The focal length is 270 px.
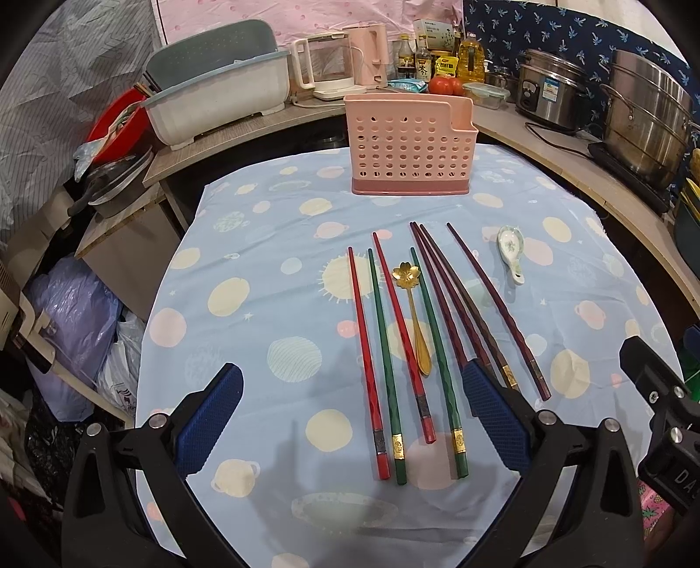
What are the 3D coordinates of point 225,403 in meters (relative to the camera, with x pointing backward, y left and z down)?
(-0.089, 0.049, 0.047)

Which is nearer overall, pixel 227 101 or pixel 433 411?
pixel 433 411

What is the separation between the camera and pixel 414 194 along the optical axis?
1.252ft

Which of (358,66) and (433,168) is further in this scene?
(358,66)

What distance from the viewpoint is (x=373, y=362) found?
0.726 ft

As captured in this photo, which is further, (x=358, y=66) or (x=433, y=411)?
(x=358, y=66)

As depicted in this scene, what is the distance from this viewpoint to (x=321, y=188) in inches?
16.27

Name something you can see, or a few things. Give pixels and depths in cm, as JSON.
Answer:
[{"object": "pink perforated holder", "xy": [408, 144], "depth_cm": 32.5}, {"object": "green chopstick", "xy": [385, 350], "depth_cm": 22.4}, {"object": "white ceramic spoon", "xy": [508, 247], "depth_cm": 29.5}, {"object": "tabletop", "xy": [245, 306], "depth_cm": 26.9}, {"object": "gold spoon", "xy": [404, 275], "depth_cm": 27.1}]

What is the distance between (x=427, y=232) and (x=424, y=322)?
0.420 feet

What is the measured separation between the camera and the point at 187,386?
0.21m

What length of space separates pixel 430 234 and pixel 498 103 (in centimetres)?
71.7

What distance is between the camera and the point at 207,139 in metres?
0.55

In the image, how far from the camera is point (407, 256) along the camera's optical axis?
11.71 inches

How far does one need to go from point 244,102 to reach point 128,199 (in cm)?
42.9

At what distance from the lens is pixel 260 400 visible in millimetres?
203

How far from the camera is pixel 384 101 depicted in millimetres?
279

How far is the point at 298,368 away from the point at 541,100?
0.95 metres

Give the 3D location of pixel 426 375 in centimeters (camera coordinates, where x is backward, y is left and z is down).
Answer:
(-20.5, -6.2, 7.5)
